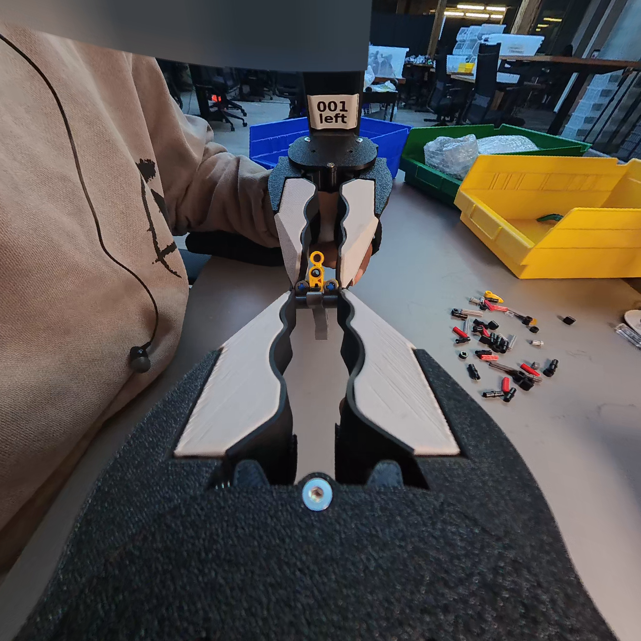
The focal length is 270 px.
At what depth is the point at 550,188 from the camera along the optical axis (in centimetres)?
47.0

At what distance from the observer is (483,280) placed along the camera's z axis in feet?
1.185

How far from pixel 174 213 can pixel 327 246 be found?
22.7 cm

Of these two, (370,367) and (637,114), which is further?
(637,114)

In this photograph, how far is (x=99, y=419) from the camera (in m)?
0.197

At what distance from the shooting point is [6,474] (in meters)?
0.137

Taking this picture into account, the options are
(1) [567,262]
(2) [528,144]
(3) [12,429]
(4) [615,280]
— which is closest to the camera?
(3) [12,429]

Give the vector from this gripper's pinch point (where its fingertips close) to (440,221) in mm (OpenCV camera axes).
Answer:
(218, -165, 337)

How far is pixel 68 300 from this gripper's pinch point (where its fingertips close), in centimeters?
16.2

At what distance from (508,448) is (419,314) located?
0.256 meters

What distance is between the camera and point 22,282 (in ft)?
0.483

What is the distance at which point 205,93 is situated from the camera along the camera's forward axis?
12.953ft

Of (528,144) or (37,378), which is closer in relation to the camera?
(37,378)

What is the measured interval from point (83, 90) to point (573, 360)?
47.3 cm

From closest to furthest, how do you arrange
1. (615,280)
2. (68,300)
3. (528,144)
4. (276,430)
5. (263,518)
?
(263,518) < (276,430) < (68,300) < (615,280) < (528,144)

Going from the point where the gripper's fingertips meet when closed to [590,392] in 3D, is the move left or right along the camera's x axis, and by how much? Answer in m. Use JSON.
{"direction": "right", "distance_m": 0.245}

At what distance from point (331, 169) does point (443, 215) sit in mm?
391

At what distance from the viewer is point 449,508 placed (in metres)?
0.050

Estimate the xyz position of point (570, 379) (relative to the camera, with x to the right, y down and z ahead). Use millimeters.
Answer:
(235, 55, 253)

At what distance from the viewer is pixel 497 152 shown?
0.548 meters

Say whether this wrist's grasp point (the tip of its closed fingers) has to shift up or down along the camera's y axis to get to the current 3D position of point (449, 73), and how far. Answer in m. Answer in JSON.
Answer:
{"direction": "up", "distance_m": 3.318}

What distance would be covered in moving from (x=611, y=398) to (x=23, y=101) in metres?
0.482

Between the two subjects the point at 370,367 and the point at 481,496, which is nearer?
the point at 481,496

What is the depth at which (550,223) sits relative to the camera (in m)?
0.496

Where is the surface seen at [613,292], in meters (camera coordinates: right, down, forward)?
(0.387, -0.037, 0.354)

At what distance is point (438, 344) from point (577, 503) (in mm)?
146

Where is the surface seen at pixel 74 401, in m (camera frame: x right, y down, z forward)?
(-0.153, 0.050, 0.167)
